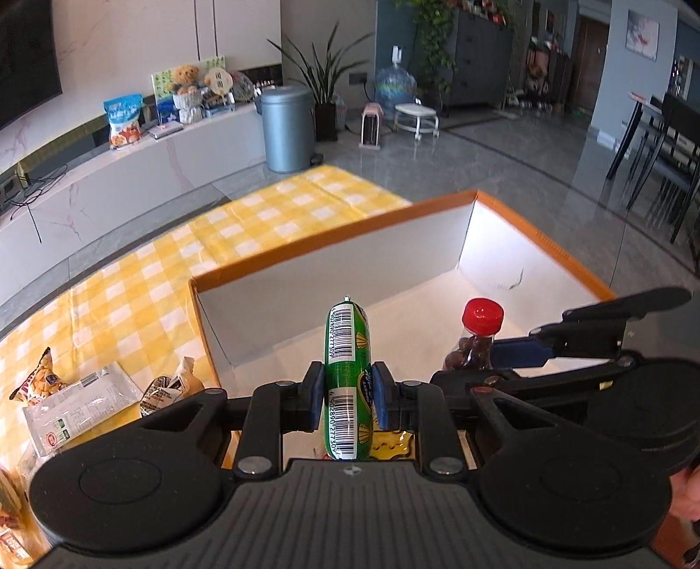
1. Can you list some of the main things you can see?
Gripper, box, wrapped items, bottle, checked tablecloth, plants, bin, water jug, chairs.
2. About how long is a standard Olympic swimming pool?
An Olympic swimming pool is 50 metres long.
3. Which is closest to the camera between the sausage near (348, 350) and point (90, 256)?
The sausage near (348, 350)
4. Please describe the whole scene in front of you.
Black gripper jaws are at a green-wrapped, tube-shaped packet over an open box with a white interior, and another dark gripper is beside a clear bottle with a red cap. The box rests on a yellow and white checked cloth with several packets scattered on the left. Behind it is a room with a grey tiled floor, a long white ledge, a blue-grey bin, plants and dark chairs.
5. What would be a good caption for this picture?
Two grippers handle a green packet and a red-capped bottle at an open box in a living space.
